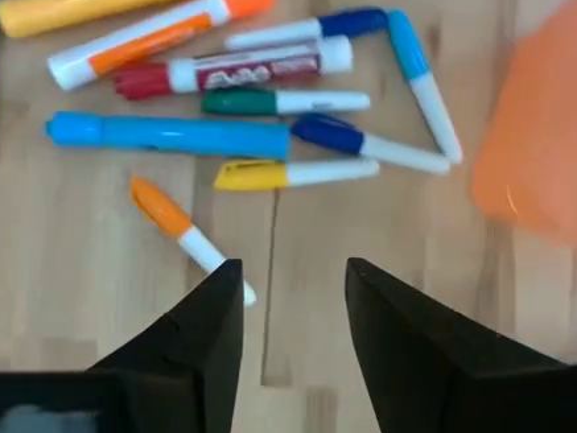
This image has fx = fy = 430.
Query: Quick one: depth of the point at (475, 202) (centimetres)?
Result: 24.7
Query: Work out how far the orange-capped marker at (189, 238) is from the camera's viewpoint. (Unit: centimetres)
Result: 21.6
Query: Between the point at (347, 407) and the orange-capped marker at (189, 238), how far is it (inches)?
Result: 5.0
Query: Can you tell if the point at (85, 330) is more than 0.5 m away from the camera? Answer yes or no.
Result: No
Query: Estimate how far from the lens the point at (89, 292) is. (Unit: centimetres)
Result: 21.8
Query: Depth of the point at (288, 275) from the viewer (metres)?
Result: 0.233
